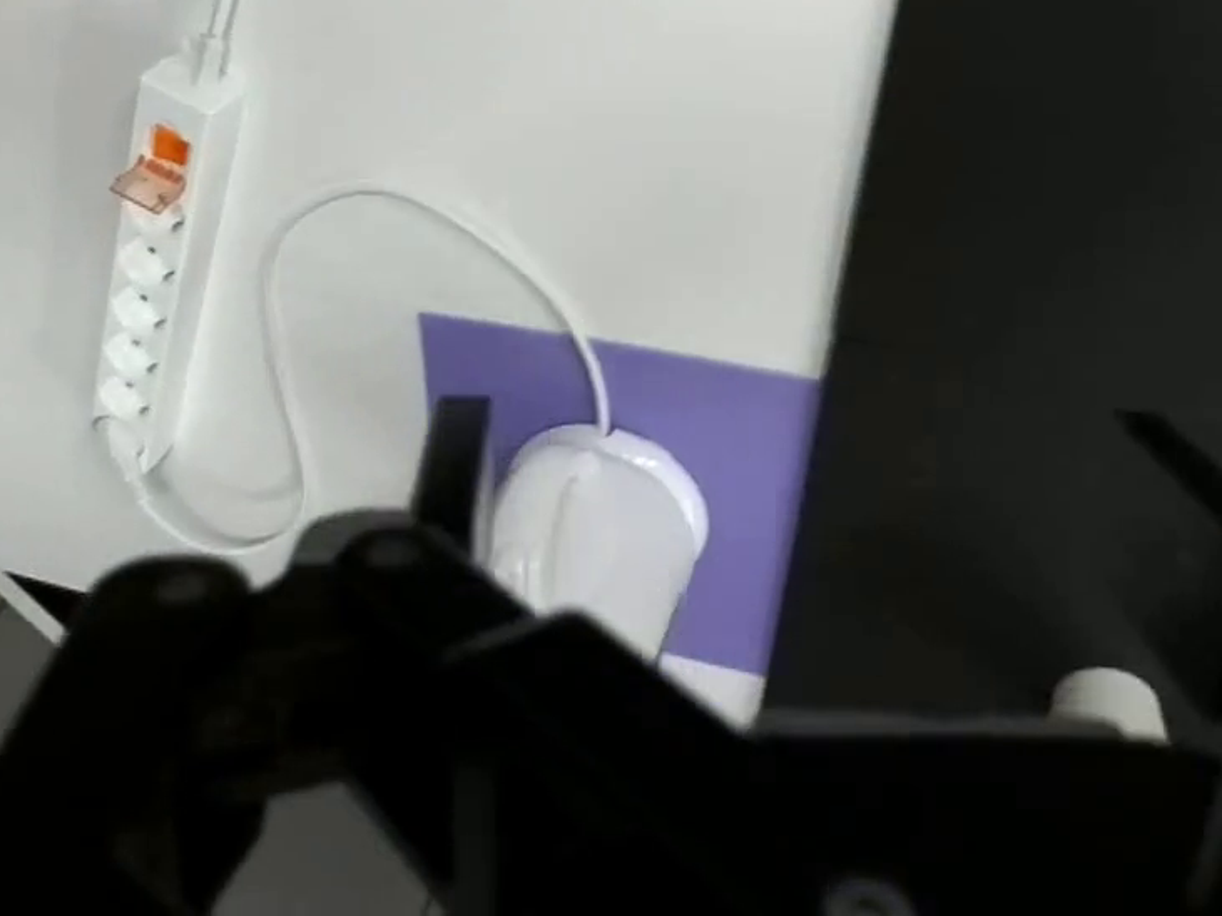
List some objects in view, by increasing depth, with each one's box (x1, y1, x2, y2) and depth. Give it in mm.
white power strip: [94, 57, 244, 471], 697 mm
purple paper sheet: [420, 314, 817, 675], 741 mm

